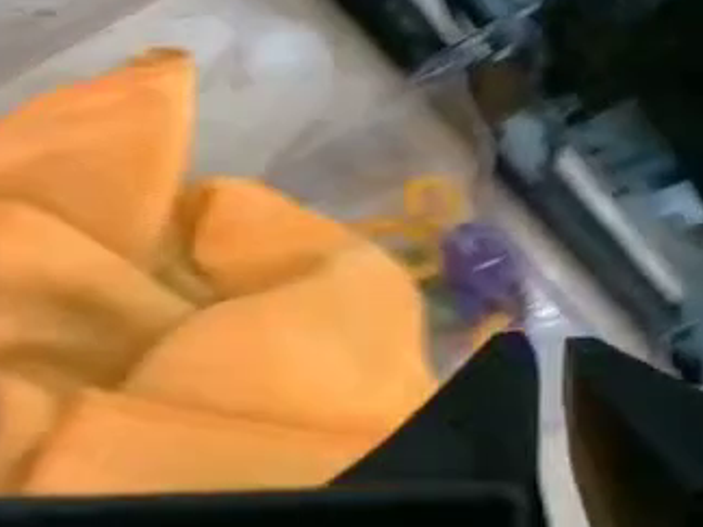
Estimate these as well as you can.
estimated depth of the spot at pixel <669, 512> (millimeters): 65
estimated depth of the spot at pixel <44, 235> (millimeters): 200
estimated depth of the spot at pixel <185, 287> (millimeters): 251
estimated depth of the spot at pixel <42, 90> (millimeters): 235
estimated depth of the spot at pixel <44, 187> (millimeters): 208
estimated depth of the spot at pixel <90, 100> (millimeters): 224
